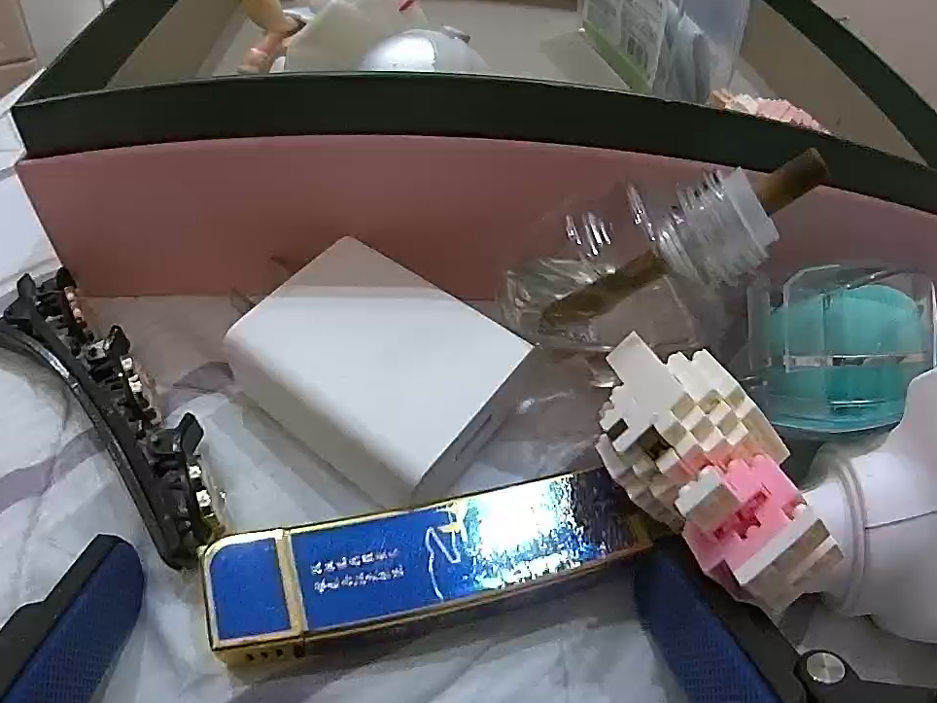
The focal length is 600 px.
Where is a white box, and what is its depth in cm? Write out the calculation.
Pixel: (374, 366)
Endpoints: (309, 446), (436, 288)
Apparent size = √((436 − 309)² + (446 − 288)²) = 203 px
Real size ≈ 4.0 cm
Distance = focal length × real size / apparent size = 600 × 4.0 / 203 = 11.8 cm
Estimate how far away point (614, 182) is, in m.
0.11
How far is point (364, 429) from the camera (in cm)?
10.2
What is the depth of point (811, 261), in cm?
12.6
